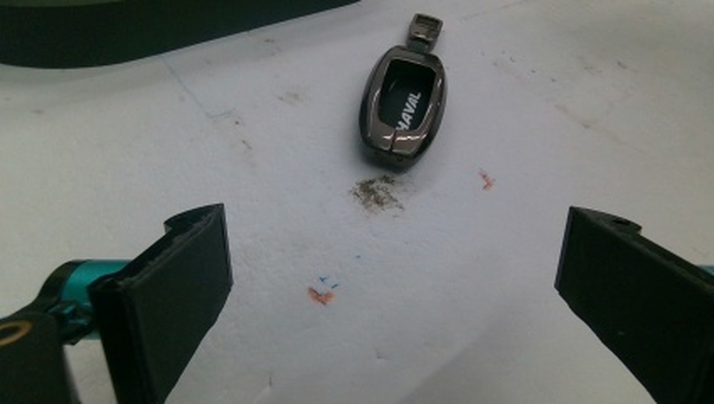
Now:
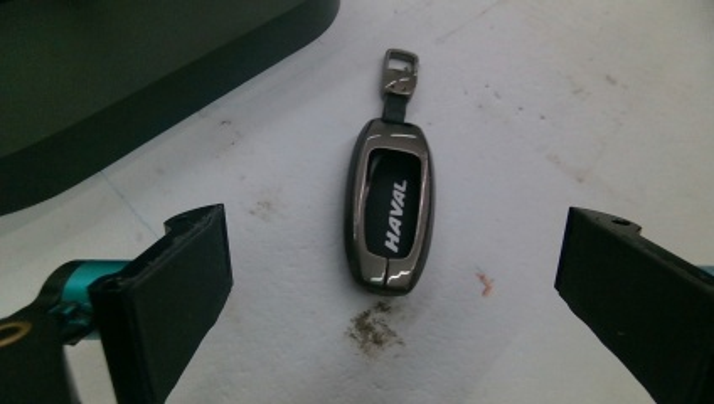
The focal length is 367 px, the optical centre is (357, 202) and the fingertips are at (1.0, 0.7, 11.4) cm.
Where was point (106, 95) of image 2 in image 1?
out of view
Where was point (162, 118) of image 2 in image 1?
[218, 25]
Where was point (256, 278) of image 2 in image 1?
[276, 141]
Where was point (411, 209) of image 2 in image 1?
[422, 107]
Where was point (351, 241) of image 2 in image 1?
[364, 113]
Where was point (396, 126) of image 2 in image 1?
[416, 51]
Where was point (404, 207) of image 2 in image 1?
[416, 108]
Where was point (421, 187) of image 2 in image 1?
[433, 90]
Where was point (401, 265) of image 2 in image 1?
[408, 136]
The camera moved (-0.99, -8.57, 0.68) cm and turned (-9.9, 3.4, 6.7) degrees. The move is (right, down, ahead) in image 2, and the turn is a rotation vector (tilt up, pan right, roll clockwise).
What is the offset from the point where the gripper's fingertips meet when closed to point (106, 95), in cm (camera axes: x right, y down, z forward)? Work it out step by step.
In image 1: out of view, so can't triangulate
Depth ≈ 15.5 cm
Right of the camera = (x − centre x) × depth ÷ focal length = (106 − 357) × 15.5 ÷ 367 = -10.6 cm
Down from the camera = (y − centre y) × depth ÷ focal length = (95 − 202) × 15.5 ÷ 367 = -4.5 cm
Offset = (right, down, depth) − fingertips = (-10.6, -4.5, 15.5) − (1.0, 0.7, 11.4) = (-11.6, -5.2, 4.1) cm
Would closing now pinch that exact spot? no
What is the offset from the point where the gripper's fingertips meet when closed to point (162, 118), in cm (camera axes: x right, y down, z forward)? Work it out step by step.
In image 1: (218, 25)
Lens distortion: small
With the camera's turn undone = (218, 25) rotated by (9.9, -3.4, -6.7) degrees = (149, -46)
Shift in y = -46 − 118 = -164 px
Pixels from centre = -46 − 202 = -248 px
Depth = (focal length × move down − pixels from centre × move ahead) ÷ shift = (367 × (-8.57) − (-248) × 0.68) ÷ (-164) = (-3145.19 − (-168.64)) ÷ (-164) = -2976.55 ÷ (-164) = 18.1 cm
Right of the camera = (x − centre x) × depth ÷ focal length = (162 − 357) × 18.1 ÷ 367 = -9.6 cm
Down from the camera = (y − centre y) × depth ÷ focal length = (118 − 202) × 18.1 ÷ 367 = -4.1 cm
Offset = (right, down, depth) − fingertips = (-9.6, -4.1, 18.1) − (1.0, 0.7, 11.4) = (-10.6, -4.8, 6.7) cm
Would closing now pinch that exact spot? no
